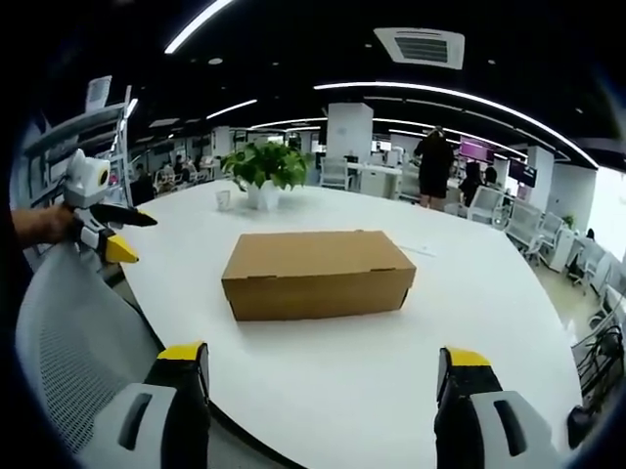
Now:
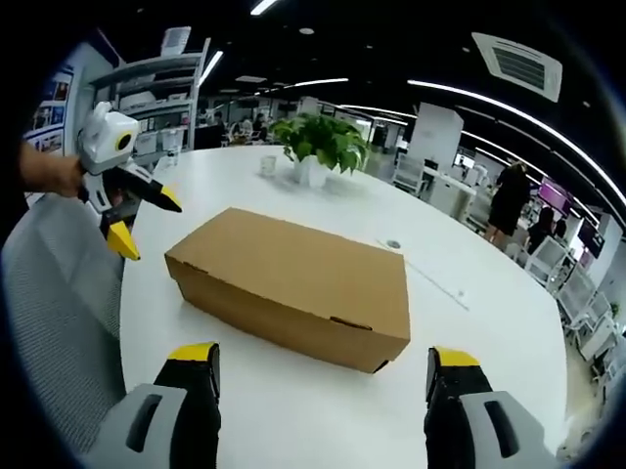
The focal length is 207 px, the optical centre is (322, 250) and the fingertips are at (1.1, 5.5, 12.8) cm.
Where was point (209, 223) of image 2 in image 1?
[237, 248]
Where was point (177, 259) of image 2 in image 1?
[238, 277]
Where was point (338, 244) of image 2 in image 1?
[333, 235]
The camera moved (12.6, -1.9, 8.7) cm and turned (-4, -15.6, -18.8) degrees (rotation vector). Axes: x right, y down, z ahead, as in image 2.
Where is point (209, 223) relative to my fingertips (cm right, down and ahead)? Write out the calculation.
In image 1: (237, 248)
Lens distortion: too large to triangulate
Depth by eye ≈ 27.6 cm
Right of the camera ≈ -16.8 cm
Down from the camera ≈ -4.2 cm
From the fingertips = (right, down, depth) - fingertips = (-16.8, -4.2, 27.6) - (1.1, 5.5, 12.8) = (-17.9, -9.7, 14.8) cm
Would the fingertips close on that exact spot? no
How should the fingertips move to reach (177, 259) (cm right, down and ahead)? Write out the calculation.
In image 1: (238, 277)
Lens distortion: too large to triangulate
Depth by eye ≈ 20.1 cm
Right of the camera ≈ -17.1 cm
Down from the camera ≈ 1.0 cm
From the fingertips = (right, down, depth) - fingertips = (-17.1, 1.0, 20.1) - (1.1, 5.5, 12.8) = (-18.2, -4.5, 7.3) cm
Would the fingertips close on that exact spot? no
